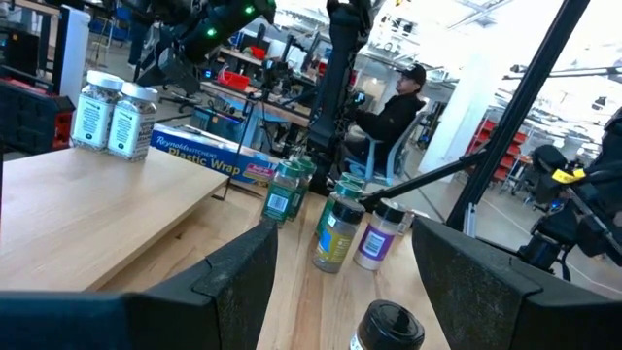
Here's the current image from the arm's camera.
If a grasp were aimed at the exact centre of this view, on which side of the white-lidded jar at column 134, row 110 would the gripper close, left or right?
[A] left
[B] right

[B] right

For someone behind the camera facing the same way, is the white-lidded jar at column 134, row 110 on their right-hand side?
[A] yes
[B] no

[B] no

